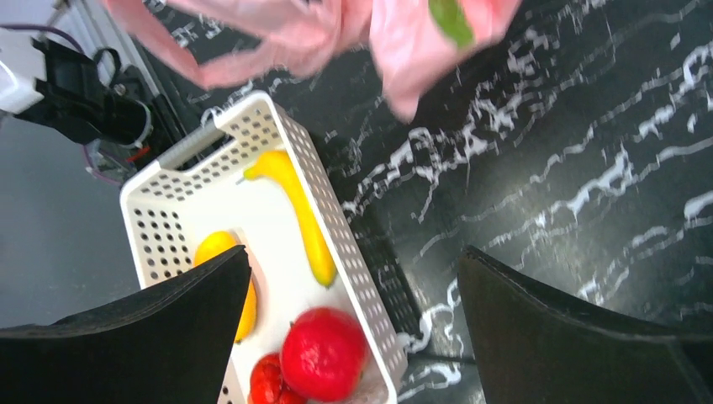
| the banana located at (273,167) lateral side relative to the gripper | left |
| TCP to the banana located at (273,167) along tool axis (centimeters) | 19 |
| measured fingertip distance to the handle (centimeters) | 27 |
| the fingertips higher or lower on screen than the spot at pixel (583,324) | higher |
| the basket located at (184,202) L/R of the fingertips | left |
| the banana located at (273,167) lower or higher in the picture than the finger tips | higher |
